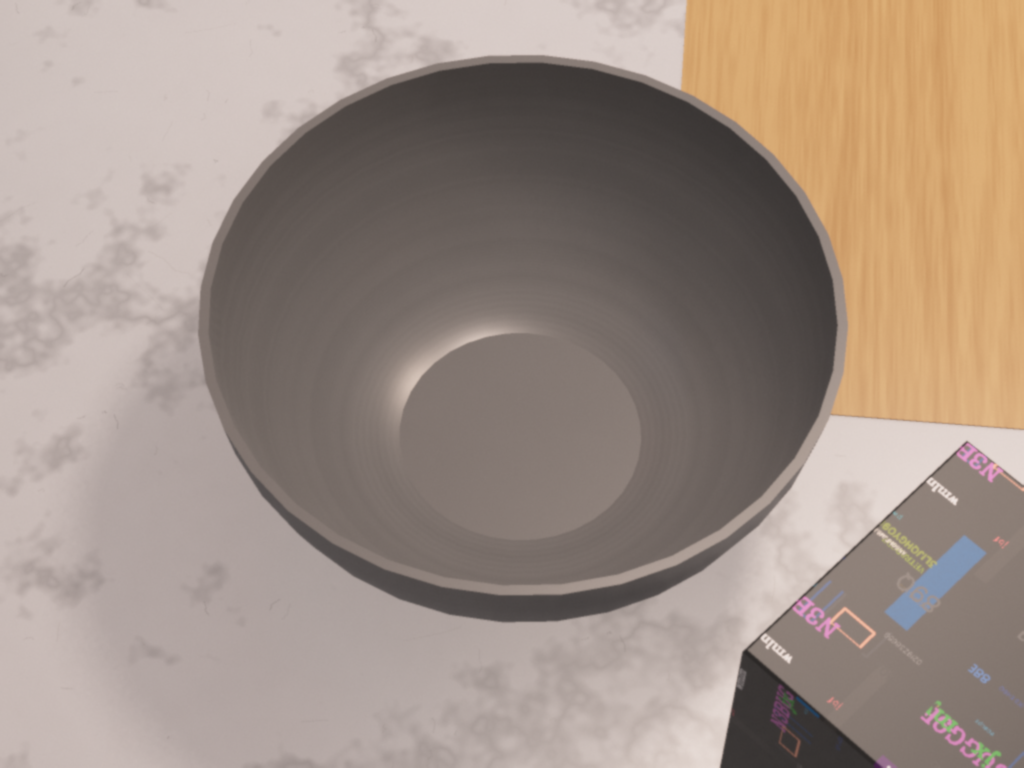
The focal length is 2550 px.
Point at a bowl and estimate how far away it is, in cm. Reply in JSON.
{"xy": [522, 335], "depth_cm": 81.4}
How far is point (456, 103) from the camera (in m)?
0.79
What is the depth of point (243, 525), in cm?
78.2
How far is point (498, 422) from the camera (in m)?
0.80
